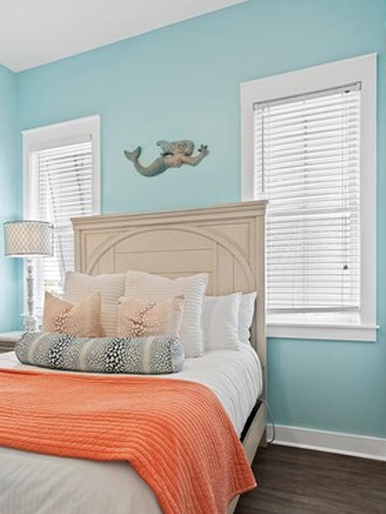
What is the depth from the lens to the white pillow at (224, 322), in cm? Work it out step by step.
Edge pixels: (221, 295), (221, 350)
True span across the line of sight ≈ 34.4 cm
Span in the image = 350 − 295 = 55 px
Focal length ≈ 420 px
Distance = focal length × true span ÷ span in the image = 420 × 34.4 ÷ 55 = 262.7 cm
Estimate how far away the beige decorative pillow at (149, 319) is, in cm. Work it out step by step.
Edge pixels: (117, 316), (181, 315)
True span across the line of sight ≈ 34.7 cm
Span in the image = √((181 − 117)² + (316 − 315)²) = 64 px
Distance = focal length × true span ÷ span in the image = 420 × 34.7 ÷ 64 = 227.7 cm
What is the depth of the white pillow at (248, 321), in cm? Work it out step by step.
Edge pixels: (249, 292), (242, 343)
True span across the line of sight ≈ 33.9 cm
Span in the image = √((249 − 242)² + (343 − 292)²) = 51 px
Distance = focal length × true span ÷ span in the image = 420 × 33.9 ÷ 51 = 279.2 cm
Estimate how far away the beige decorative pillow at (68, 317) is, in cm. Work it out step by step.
Edge pixels: (42, 314), (100, 314)
True span across the line of sight ≈ 33.6 cm
Span in the image = 100 − 42 = 58 px
Distance = focal length × true span ÷ span in the image = 420 × 33.6 ÷ 58 = 243.3 cm
